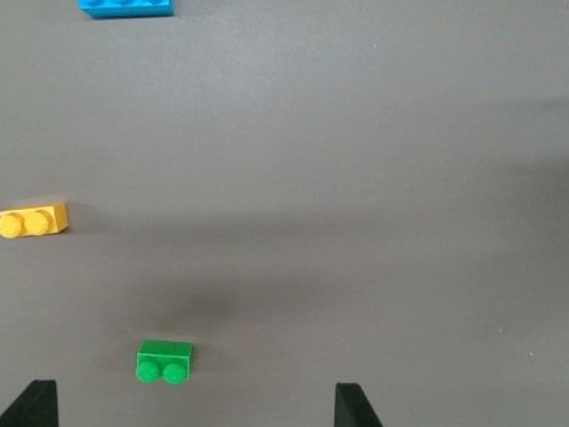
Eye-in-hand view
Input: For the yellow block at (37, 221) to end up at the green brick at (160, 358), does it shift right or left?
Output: right
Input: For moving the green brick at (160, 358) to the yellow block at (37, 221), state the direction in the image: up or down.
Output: up
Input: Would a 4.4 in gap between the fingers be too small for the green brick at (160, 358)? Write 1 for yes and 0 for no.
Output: 0
